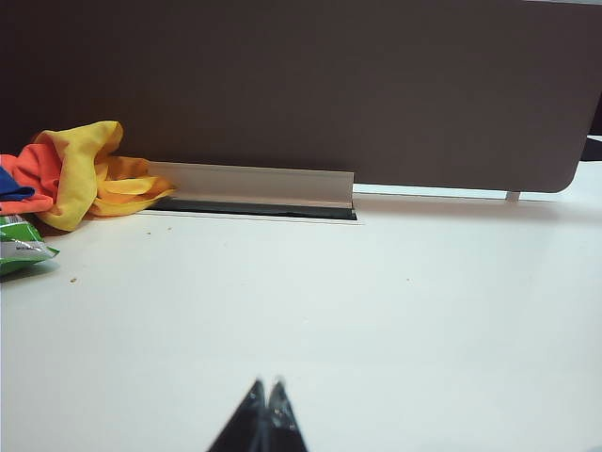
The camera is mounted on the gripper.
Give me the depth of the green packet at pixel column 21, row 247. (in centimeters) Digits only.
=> 49.1
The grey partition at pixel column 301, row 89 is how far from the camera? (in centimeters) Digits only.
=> 74.5
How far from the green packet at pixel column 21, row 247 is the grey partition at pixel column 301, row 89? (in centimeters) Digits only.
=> 48.3
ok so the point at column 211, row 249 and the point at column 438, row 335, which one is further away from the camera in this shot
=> point at column 211, row 249
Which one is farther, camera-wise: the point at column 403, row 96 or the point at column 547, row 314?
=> point at column 403, row 96
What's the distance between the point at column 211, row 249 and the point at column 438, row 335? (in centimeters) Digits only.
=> 31.7
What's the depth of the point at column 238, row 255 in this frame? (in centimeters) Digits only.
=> 57.5
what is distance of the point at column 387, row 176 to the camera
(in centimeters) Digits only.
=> 81.4
